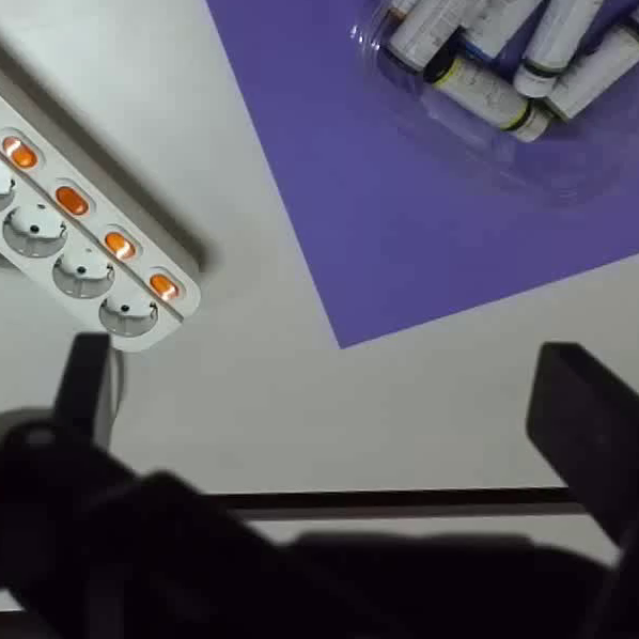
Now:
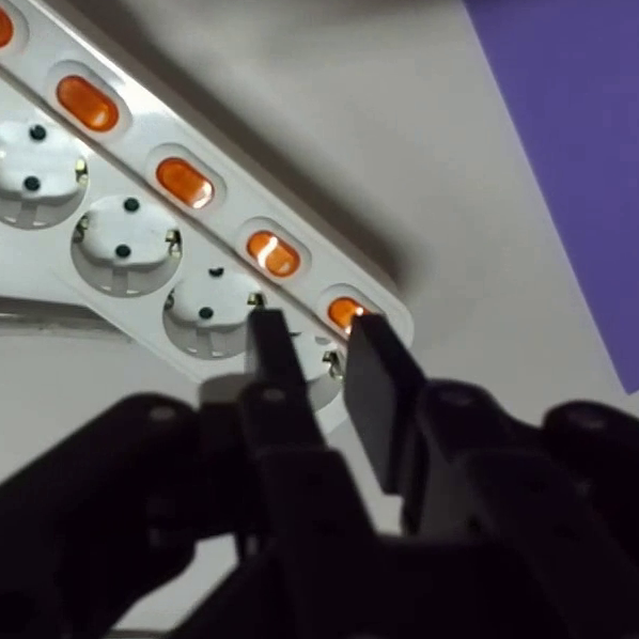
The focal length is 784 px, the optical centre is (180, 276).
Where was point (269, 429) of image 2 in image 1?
on the gripper
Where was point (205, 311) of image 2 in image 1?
[81, 268]
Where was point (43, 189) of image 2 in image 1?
out of view
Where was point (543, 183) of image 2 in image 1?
[292, 219]
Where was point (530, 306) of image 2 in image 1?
[283, 288]
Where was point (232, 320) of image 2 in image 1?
[96, 276]
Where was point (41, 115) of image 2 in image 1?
out of view
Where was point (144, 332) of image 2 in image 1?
[40, 279]
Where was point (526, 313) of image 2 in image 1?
[281, 292]
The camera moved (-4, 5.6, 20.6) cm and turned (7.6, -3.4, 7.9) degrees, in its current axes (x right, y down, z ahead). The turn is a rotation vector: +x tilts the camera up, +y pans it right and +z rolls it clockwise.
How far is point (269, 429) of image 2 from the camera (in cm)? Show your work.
In image 1: it moves with the camera, so can't triangulate
Estimated depth: about 11.7 cm
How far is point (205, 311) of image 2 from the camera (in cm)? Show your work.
In image 1: (81, 268)
Lens distortion: small
Without the rotation = (81, 268) rotated by (-7.6, 3.4, -7.9) degrees = (134, 382)
Shift in x = 134 - 205 = -71 px
Pixels from centre = 134 - 180 = -46 px
Depth = (focal length * move right - pixels from centre * move ahead) / shift = (784 * (-4) - (-46) * 20.6) / (-71) = (-3136 - (-947.6)) / (-71) = -2188.4 / (-71) = 30.8 cm
